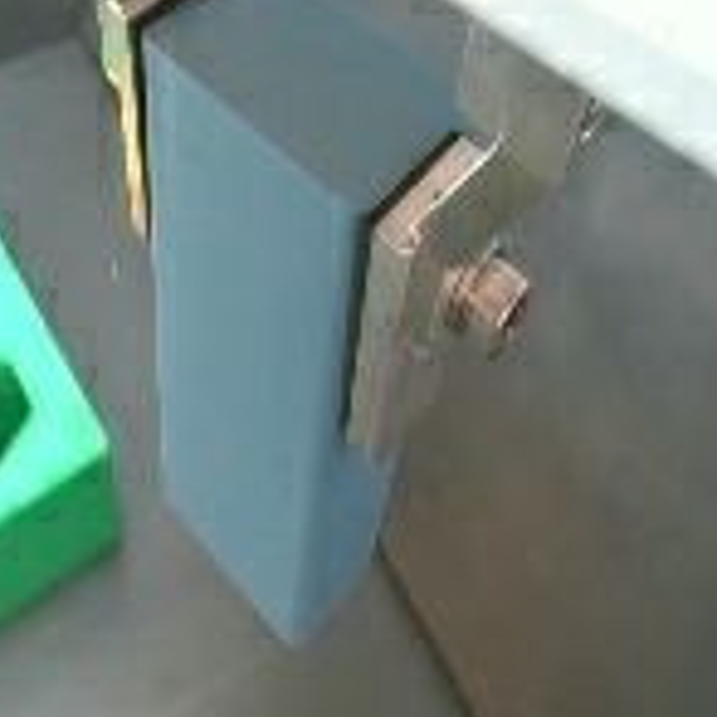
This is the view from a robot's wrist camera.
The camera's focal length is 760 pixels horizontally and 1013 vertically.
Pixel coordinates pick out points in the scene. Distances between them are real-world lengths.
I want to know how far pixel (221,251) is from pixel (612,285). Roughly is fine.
about 21cm

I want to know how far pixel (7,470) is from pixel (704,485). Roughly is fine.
about 26cm

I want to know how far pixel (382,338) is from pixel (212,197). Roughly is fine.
about 3cm

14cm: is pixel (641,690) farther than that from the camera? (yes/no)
yes

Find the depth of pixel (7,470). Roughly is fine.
about 29cm

